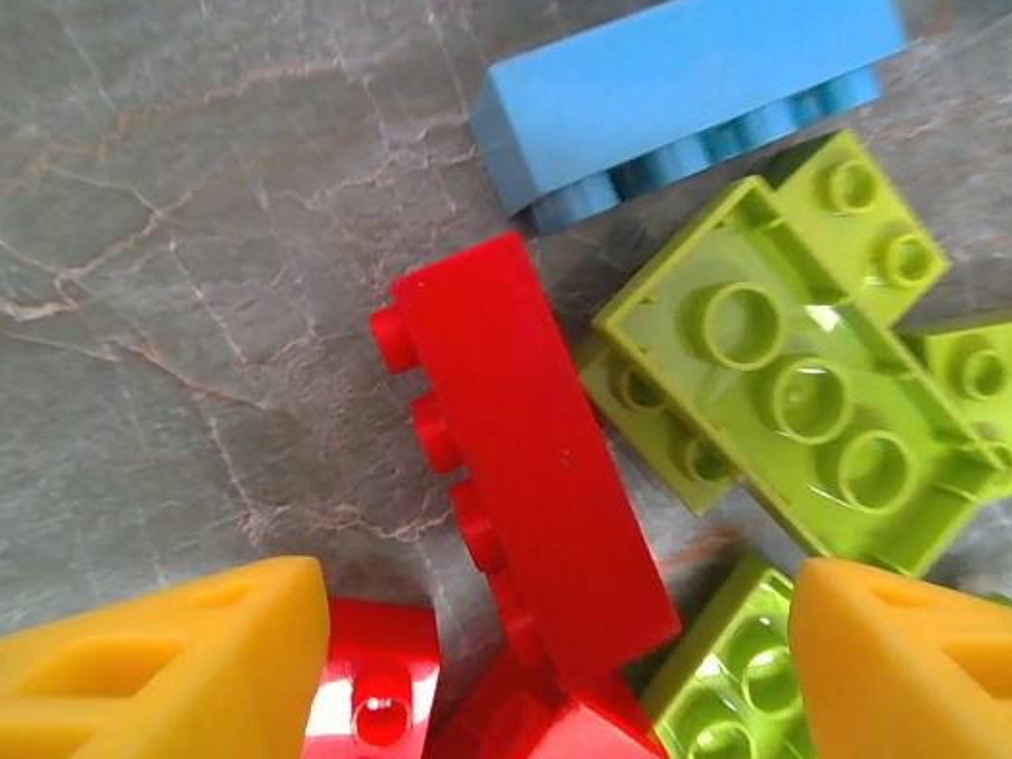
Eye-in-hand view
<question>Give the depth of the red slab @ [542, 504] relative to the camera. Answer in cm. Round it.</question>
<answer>Roughly 11 cm.</answer>
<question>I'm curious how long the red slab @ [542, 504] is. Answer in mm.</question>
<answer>Roughly 63 mm.</answer>
